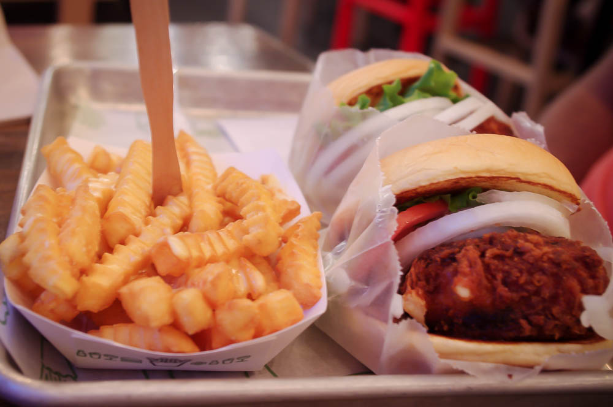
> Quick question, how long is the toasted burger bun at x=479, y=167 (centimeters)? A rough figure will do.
about 9 cm
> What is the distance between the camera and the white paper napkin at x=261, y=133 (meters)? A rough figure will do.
about 0.58 m
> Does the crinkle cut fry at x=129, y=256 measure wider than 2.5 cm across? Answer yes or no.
no
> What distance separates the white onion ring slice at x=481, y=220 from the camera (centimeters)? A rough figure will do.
about 37 cm
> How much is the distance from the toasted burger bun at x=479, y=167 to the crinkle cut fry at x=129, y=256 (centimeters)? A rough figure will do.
about 17 cm
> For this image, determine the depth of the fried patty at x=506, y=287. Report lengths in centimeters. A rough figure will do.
about 35 cm
